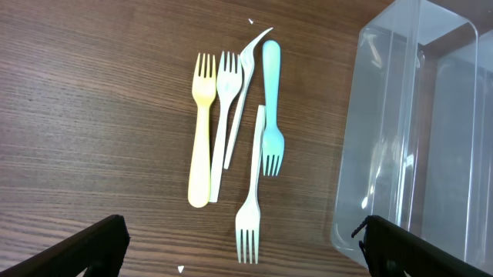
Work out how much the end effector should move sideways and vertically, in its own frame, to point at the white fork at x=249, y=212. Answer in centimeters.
0.3 cm right, then 11.3 cm down
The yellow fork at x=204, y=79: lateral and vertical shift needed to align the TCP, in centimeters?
4.5 cm left, then 1.1 cm up
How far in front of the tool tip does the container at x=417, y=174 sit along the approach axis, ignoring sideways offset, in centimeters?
20.9 cm
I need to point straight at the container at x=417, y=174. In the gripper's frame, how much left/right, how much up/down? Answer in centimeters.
23.0 cm right, then 11.8 cm down
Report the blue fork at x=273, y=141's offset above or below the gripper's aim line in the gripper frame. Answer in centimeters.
5.1 cm down
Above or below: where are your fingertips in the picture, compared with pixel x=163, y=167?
Below
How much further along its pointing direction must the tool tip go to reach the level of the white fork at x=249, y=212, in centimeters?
13.1 cm
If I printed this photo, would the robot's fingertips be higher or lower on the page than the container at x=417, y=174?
Lower
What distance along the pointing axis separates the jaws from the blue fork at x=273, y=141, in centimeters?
17.4 cm
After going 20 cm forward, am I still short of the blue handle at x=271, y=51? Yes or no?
Yes
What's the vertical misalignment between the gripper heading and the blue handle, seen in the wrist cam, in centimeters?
3.6 cm up
